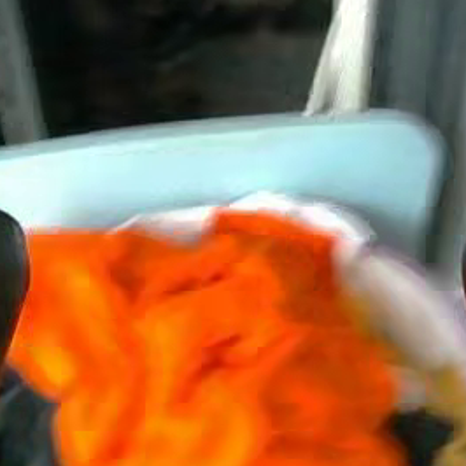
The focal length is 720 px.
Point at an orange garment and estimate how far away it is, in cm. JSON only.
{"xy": [223, 395], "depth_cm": 30.8}
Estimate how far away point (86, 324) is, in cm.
36.6
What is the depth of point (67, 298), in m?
0.382
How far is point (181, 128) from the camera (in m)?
0.541
